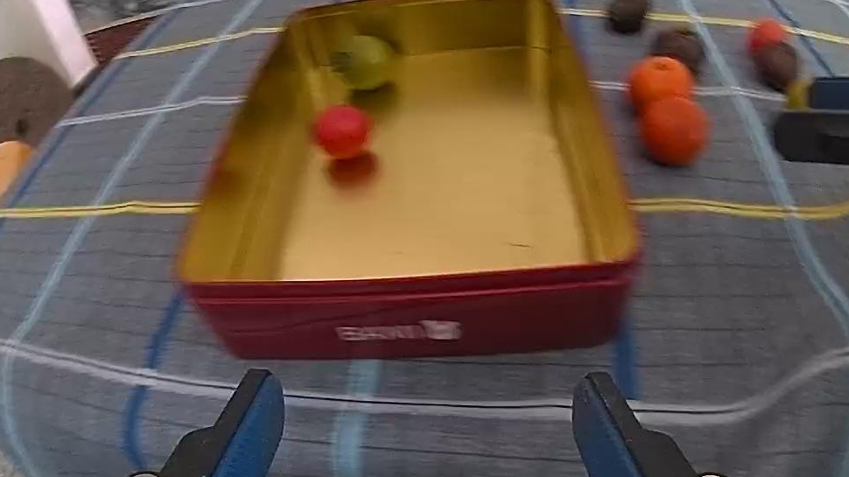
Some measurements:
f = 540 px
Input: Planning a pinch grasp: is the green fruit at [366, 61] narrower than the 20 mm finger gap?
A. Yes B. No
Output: B.
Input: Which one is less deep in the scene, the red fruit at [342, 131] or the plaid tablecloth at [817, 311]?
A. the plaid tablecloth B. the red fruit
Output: A.
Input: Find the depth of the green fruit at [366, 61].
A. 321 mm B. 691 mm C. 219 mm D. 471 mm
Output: A.
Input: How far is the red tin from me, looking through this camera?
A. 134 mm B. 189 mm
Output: B.
